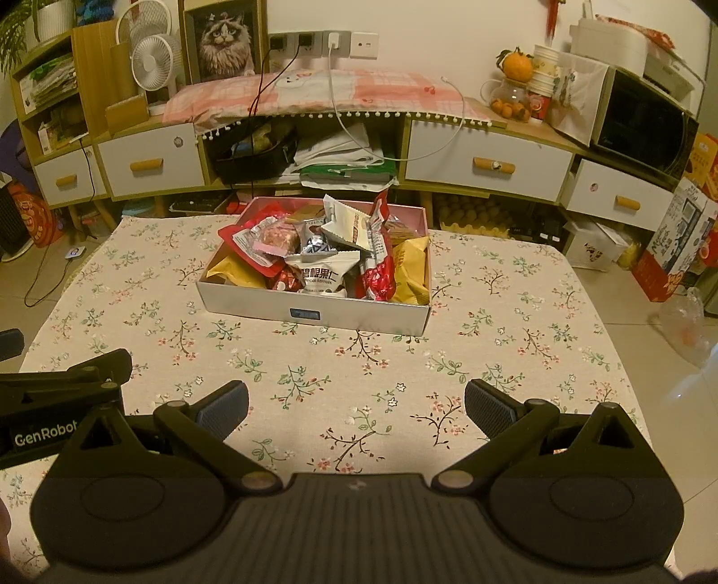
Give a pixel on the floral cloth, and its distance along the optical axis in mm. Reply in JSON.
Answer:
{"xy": [493, 323], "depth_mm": 371}

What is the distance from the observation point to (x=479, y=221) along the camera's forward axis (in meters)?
1.045

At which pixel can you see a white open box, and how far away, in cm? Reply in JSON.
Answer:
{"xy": [313, 309], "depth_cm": 34.2}

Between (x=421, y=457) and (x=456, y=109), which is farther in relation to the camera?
(x=456, y=109)

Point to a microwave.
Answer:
[641,130]

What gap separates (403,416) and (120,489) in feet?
0.883

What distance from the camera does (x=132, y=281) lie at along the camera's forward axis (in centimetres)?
39.8

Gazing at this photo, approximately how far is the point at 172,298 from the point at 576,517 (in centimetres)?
43.8

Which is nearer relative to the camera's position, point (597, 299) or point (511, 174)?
point (511, 174)

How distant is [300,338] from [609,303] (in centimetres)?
102.2

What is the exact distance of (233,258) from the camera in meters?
0.360

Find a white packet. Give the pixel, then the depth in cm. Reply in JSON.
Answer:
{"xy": [321, 272], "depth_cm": 33.7}

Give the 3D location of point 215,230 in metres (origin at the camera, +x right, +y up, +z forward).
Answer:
(-0.220, 0.117, 0.482)

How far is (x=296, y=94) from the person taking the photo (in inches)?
27.87

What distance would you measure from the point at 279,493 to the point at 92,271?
552mm

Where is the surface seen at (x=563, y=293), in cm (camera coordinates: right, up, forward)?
(29.8, 1.7, 41.5)

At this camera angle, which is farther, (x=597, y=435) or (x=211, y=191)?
(x=211, y=191)

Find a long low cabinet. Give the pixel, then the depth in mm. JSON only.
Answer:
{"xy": [489, 166], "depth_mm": 787}

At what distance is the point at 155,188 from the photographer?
84.7 centimetres

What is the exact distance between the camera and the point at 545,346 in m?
0.349

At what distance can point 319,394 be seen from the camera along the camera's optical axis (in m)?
0.302

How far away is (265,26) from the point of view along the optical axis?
72.1 cm
